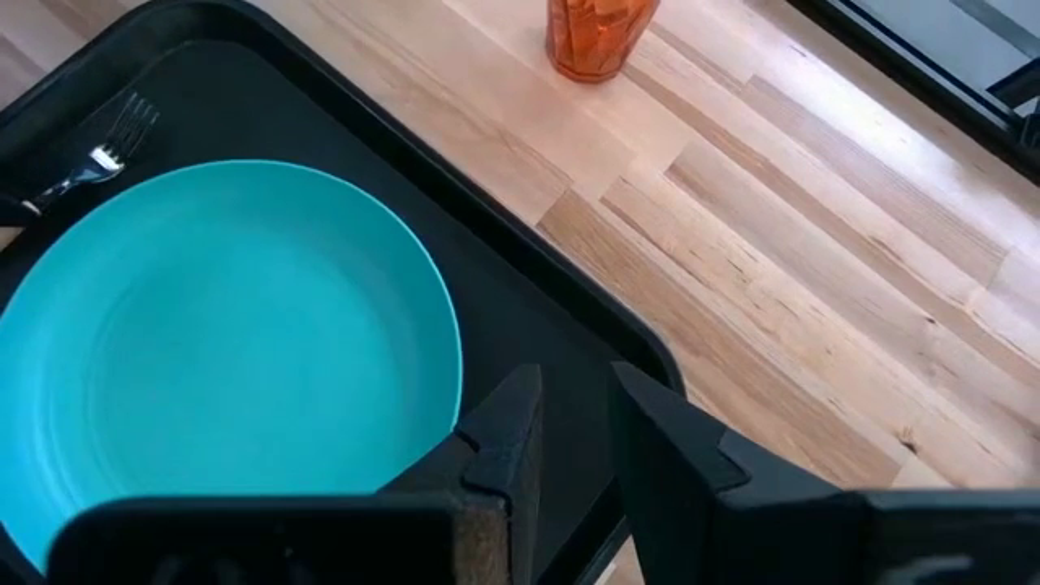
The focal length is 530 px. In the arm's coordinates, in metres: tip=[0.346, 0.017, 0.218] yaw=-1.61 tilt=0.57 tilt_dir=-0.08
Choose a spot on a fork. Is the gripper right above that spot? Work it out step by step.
Fork: at (103, 164)
Going straight down, the gripper lands at: (537, 400)
Error right in the image ≈ -0.280 m
Error up in the image ≈ 0.146 m
Image right, in the arm's axes = (cos(yaw), sin(yaw)) = (cos(-1.61), sin(-1.61)) = (-0.039, -0.999)
Image up, in the arm's axes = (-sin(yaw), cos(yaw)) = (0.999, -0.039)
Move = error right × image right + error up × image up = -0.280 × (-0.039, -0.999) + 0.146 × (0.999, -0.039) = (0.157, 0.274) m
Target = tip + move = (0.346, 0.017) + (0.157, 0.274) = (0.503, 0.291) m
Distance to move = √(0.157² + 0.274²) = 0.316 m
Lined up (within 0.02 m)? 0.316 ≥ 0.02, so no
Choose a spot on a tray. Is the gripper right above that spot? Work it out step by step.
Tray: at (254, 99)
Going straight down, the gripper lands at: (537, 400)
Error right in the image ≈ -0.194 m
Error up in the image ≈ 0.200 m
Image right, in the arm's axes = (cos(yaw), sin(yaw)) = (cos(-1.61), sin(-1.61)) = (-0.039, -0.999)
Image up, in the arm's axes = (-sin(yaw), cos(yaw)) = (0.999, -0.039)
Move = error right × image right + error up × image up = -0.194 × (-0.039, -0.999) + 0.200 × (0.999, -0.039) = (0.207, 0.186) m
Target = tip + move = (0.346, 0.017) + (0.207, 0.186) = (0.553, 0.203) m
Distance to move = √(0.207² + 0.186²) = 0.278 m
Lined up (within 0.02 m)? 0.278 ≥ 0.02, so no
